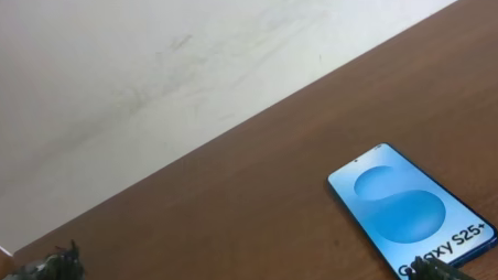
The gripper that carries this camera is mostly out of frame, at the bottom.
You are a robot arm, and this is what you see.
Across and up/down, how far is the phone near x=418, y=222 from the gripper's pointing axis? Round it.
right: 5 inches; down: 4 inches
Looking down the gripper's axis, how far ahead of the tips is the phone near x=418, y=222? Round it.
approx. 6 inches
